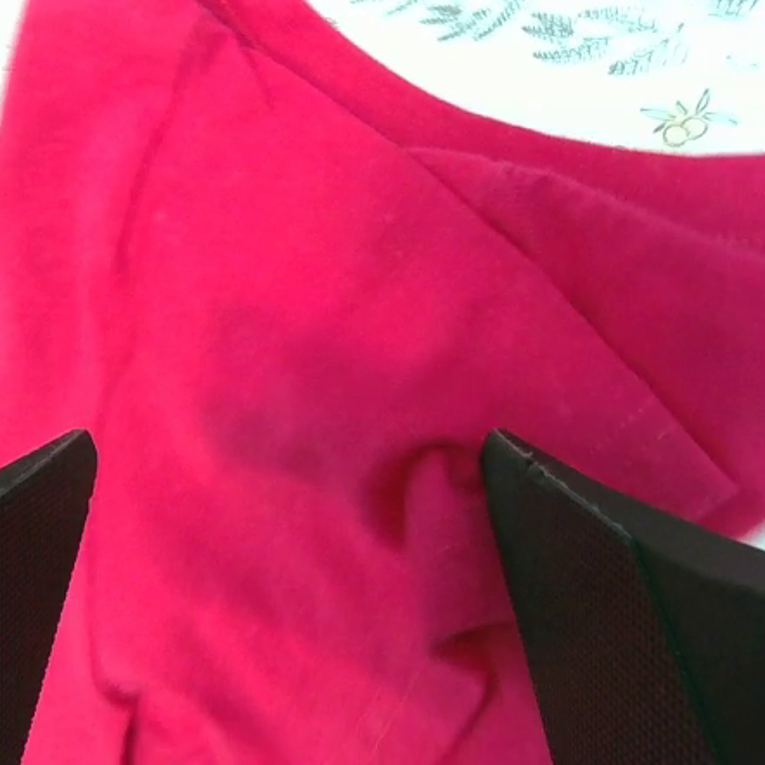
Q1. What's the left-right separation from the fingertips to the red cloth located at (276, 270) in cm?
A1. left: 0.4 centimeters

Q2. What forward advance puts the fingertips level with the red cloth in cm?
A2. 6.1 centimeters

